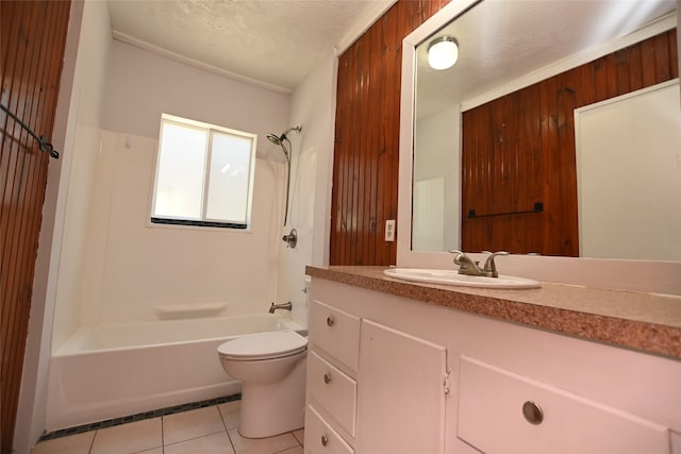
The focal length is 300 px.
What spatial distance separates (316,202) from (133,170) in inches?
57.9

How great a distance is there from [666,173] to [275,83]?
2.85 m

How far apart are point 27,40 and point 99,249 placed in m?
1.56

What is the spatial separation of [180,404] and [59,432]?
571 millimetres

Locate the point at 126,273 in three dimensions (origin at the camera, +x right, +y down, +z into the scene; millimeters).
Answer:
(-1648, 360, 2303)

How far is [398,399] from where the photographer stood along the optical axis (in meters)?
0.79

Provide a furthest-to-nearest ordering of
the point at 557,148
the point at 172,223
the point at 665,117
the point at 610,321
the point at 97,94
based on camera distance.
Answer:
the point at 172,223, the point at 97,94, the point at 557,148, the point at 665,117, the point at 610,321

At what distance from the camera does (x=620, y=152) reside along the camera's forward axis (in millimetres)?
911

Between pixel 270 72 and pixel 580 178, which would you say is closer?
pixel 580 178

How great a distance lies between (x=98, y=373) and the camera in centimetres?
170

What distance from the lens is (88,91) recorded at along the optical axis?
180 centimetres

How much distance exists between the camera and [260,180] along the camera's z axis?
2.87 meters

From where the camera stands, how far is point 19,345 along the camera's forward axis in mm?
1271

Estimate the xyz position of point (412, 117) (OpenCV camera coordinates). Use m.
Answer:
(0.39, -0.59, 1.61)

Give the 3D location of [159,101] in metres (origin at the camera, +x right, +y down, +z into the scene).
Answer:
(-1.50, -1.04, 2.48)

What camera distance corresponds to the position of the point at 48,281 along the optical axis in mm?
1416

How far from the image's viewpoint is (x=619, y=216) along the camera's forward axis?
897 millimetres

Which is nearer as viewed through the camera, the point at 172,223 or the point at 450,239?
the point at 450,239

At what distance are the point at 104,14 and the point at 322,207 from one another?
6.34 feet

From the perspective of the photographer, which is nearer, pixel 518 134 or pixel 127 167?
pixel 518 134

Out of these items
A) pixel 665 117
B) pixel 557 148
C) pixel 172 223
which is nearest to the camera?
pixel 665 117

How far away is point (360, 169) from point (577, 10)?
1.19 meters

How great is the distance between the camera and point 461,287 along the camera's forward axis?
0.73 m
